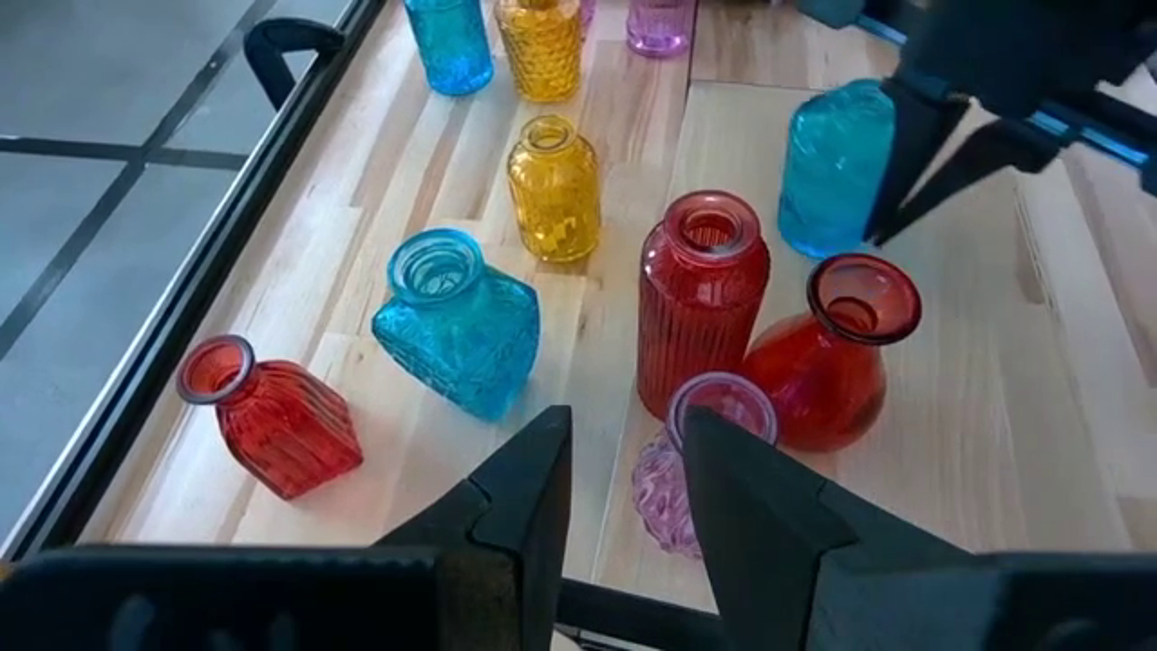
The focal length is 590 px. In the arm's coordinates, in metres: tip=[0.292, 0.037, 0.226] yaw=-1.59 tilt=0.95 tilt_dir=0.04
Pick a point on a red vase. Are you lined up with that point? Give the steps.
Red vase: pixel (814, 362)
Going straight down, the gripper lands at: (643, 623)
Offset right in the image ≈ 0.080 m
Offset up in the image ≈ 0.086 m
Image right, in the arm's axes = (cos(yaw), sin(yaw)) = (cos(-1.59), sin(-1.59)) = (-0.019, -1.000)
Image up, in the arm's axes = (-sin(yaw), cos(yaw)) = (1.000, -0.019)
Move = offset right × image right + offset up × image up = 0.080 × (-0.019, -1.000) + 0.086 × (1.000, -0.019) = (0.084, -0.082) m
New position = tip + move = (0.292, 0.037) + (0.084, -0.082) = (0.376, -0.045) m
Length of the move = √(0.084² + (-0.082)²) = 0.117 m
Lined up (within 0.02 m)? 0.117 ≥ 0.02, so no
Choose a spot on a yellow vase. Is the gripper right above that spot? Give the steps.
Yellow vase: pixel (552, 163)
Going straight down, the gripper lands at: (643, 623)
Offset right in the image ≈ -0.041 m
Offset up in the image ≈ 0.246 m
Image right, in the arm's axes = (cos(yaw), sin(yaw)) = (cos(-1.59), sin(-1.59)) = (-0.019, -1.000)
Image up, in the arm's axes = (-sin(yaw), cos(yaw)) = (1.000, -0.019)
Move = offset right × image right + offset up × image up = -0.041 × (-0.019, -1.000) + 0.246 × (1.000, -0.019) = (0.247, 0.036) m
New position = tip + move = (0.292, 0.037) + (0.247, 0.036) = (0.539, 0.073) m
Length of the move = √(0.247² + 0.036²) = 0.250 m
Lined up (within 0.02 m)? 0.250 ≥ 0.02, so no
